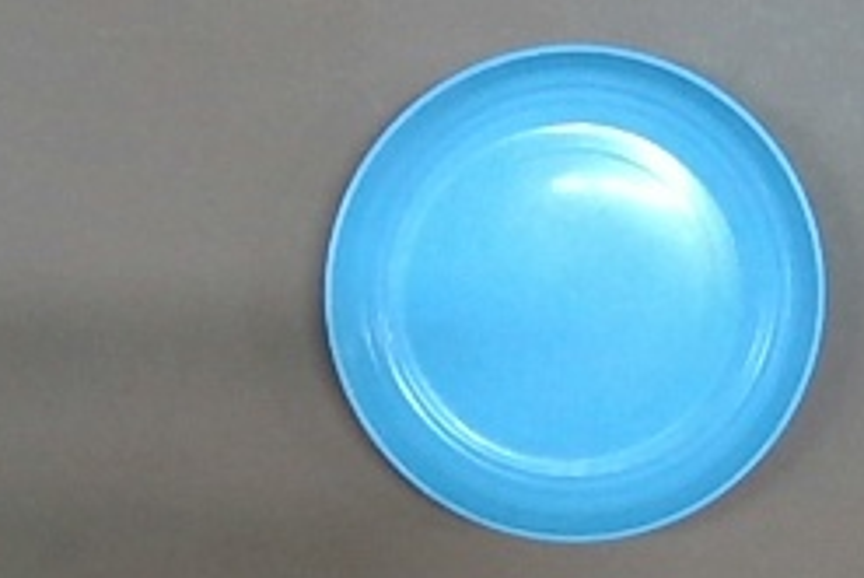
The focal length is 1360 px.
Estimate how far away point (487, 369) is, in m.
0.558
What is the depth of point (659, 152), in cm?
54.2
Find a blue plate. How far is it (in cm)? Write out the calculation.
Location: (575, 246)
Opposite edges: (327, 294), (823, 294)
Size in pixels = 823 - 327 = 496 px
True size ≈ 19.7 cm
Distance from the camera = focal length * true size / size in pixels = 1360 * 19.7 / 496 = 54.0 cm
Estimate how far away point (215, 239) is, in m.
0.561
